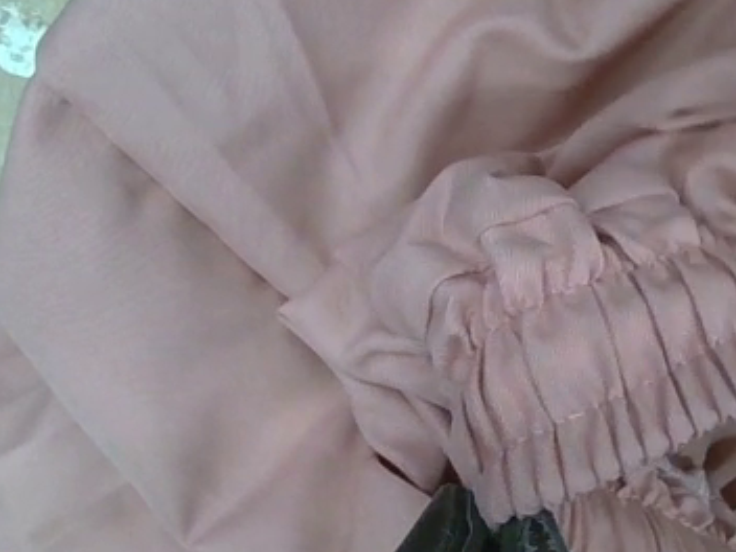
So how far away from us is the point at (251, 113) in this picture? roughly 17.9 cm
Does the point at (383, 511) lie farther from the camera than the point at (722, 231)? yes
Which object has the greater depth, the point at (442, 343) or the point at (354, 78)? the point at (354, 78)
